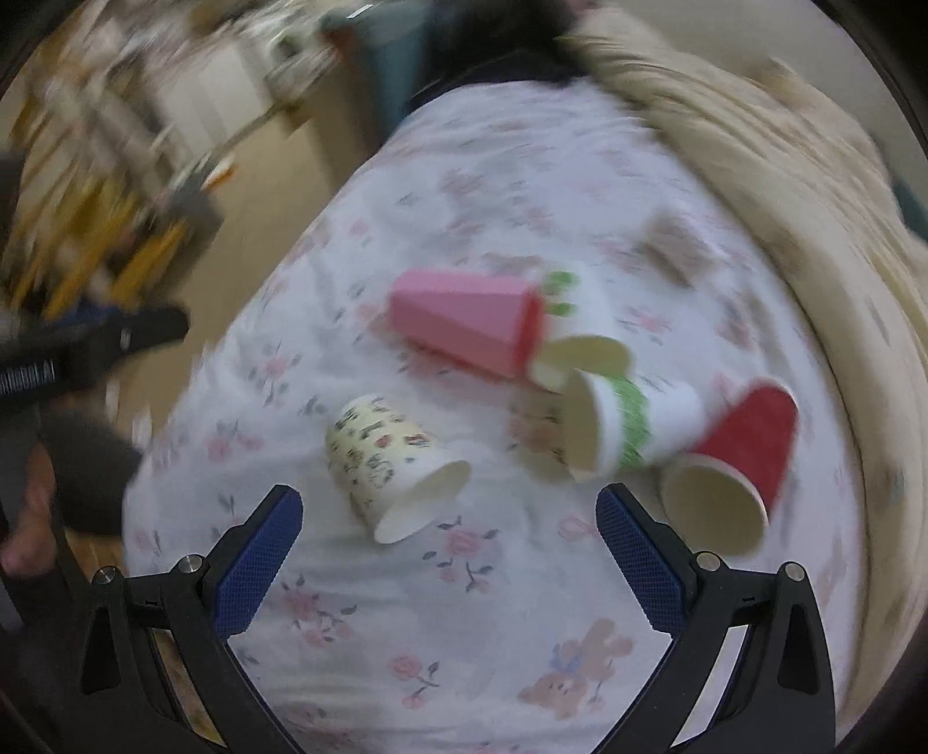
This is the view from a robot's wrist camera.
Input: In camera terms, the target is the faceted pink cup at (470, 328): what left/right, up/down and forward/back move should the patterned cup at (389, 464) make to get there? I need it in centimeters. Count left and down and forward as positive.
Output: -4.4, -7.7, 4.5
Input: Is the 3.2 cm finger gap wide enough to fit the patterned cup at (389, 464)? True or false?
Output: False
